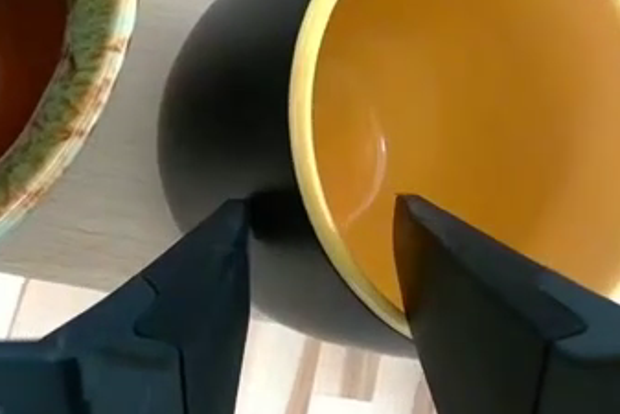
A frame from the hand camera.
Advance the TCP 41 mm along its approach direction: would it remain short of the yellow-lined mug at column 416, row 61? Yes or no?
yes
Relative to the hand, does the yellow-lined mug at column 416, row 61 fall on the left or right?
right
